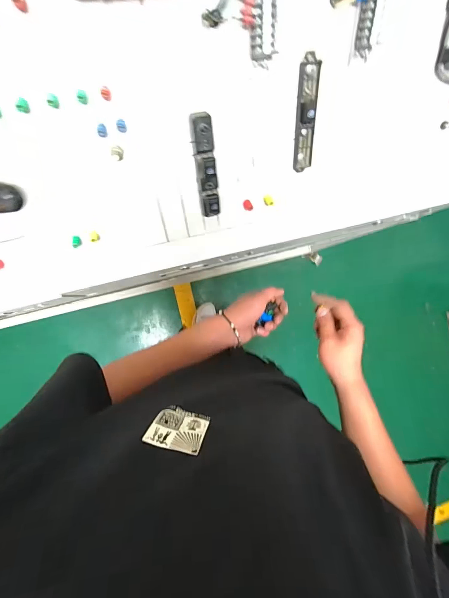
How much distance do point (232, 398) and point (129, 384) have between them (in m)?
0.161

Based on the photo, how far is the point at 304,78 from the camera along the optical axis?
0.397 m

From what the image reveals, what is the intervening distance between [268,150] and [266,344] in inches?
44.88

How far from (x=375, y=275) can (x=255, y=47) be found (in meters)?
1.484

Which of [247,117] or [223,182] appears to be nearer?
[247,117]

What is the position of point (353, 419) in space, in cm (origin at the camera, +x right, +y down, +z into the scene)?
(19.1, 17.9, 44.6)

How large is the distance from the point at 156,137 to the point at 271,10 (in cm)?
18.6

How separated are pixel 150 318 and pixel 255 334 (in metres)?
1.094

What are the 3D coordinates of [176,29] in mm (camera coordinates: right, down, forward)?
(-53, -298, 333)

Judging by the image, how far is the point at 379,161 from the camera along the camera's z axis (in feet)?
1.837

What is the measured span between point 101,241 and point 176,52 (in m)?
0.269

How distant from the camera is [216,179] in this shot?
436 millimetres

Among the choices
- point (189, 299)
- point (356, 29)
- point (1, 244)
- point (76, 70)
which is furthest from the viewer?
point (189, 299)

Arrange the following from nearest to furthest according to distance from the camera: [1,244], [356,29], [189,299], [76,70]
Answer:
[76,70] < [356,29] < [1,244] < [189,299]

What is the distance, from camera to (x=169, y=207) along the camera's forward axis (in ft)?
1.532

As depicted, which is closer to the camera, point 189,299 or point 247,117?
point 247,117

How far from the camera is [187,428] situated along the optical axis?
26.8cm

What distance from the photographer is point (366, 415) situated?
441 millimetres

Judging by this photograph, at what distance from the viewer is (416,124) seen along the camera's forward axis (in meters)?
0.517

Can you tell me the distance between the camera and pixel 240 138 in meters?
0.427

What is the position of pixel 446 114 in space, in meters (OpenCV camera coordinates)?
(0.364, -0.303, 0.495)

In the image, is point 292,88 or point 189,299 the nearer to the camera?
point 292,88

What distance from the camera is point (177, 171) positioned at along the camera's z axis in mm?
436
